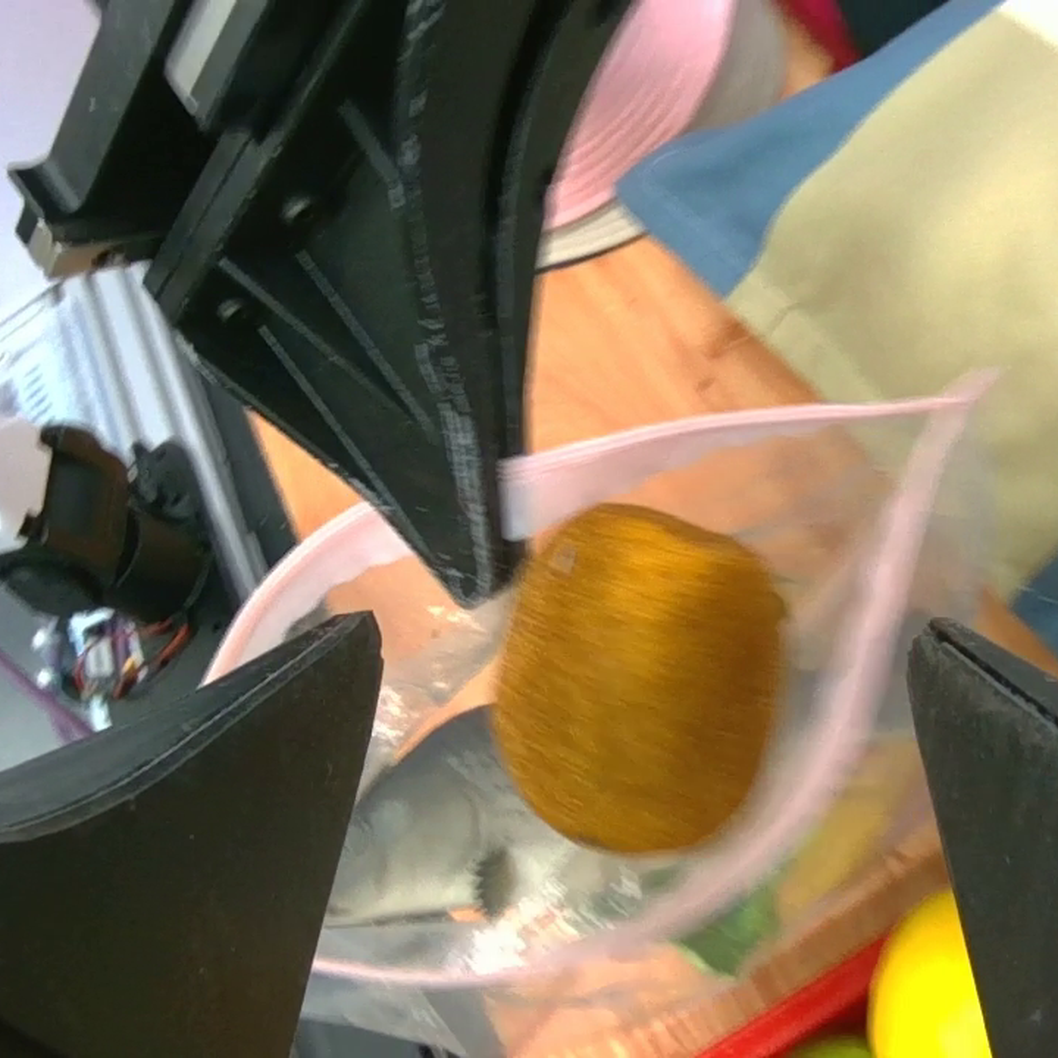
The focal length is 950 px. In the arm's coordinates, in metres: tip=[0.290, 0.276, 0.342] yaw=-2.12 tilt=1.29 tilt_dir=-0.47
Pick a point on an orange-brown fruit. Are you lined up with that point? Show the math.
Orange-brown fruit: at (644, 648)
Where the gripper would land if lowered straight down: (676, 672)
Error right in the picture ≈ -0.005 m
Error up in the picture ≈ 0.005 m
Picture right, in the arm's axes = (cos(yaw), sin(yaw)) = (cos(-2.12), sin(-2.12)) = (-0.522, -0.853)
Picture up, in the arm's axes = (-sin(yaw), cos(yaw)) = (0.853, -0.522)
Move = error right × picture right + error up × picture up = -0.005 × (-0.522, -0.853) + 0.005 × (0.853, -0.522) = (0.007, 0.002) m
Goal = tip + move = (0.290, 0.276) + (0.007, 0.002) = (0.297, 0.278) m
Distance to move = √(0.007² + 0.002²) = 0.007 m
Lined up (within 0.02 m)? 0.007 < 0.02, so yes
